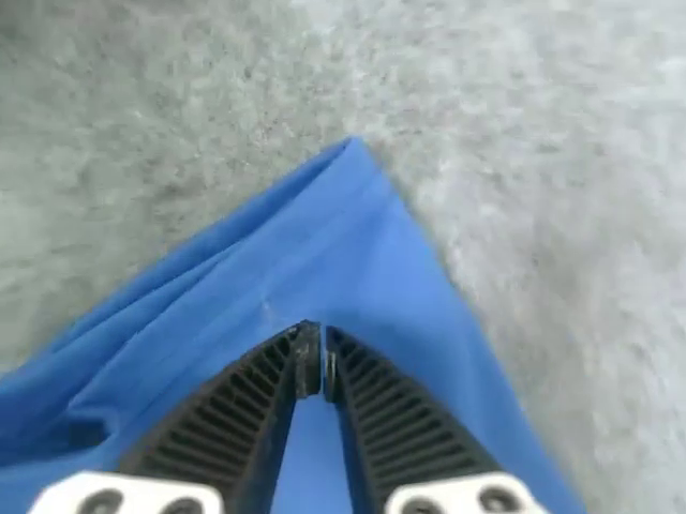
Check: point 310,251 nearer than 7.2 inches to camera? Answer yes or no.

yes

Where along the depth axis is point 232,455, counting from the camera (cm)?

8.4 centimeters

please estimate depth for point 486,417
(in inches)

5.8 inches

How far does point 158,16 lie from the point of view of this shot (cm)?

13.1 centimeters

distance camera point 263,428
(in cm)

9.2 centimeters

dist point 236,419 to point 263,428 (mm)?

6 millimeters

